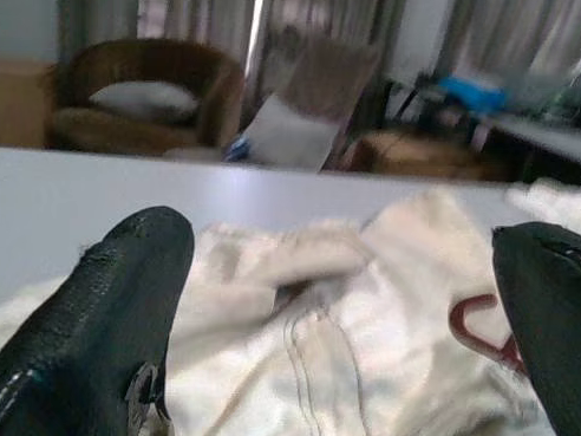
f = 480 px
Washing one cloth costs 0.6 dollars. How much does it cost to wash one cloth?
Washing one cloth costs 0.6 dollars.
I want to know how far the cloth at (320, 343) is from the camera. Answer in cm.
33.6 centimetres
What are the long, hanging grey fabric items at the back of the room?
Curtains
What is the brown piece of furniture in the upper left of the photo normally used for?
It is normally used for sitting on.
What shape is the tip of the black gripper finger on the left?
Rounded
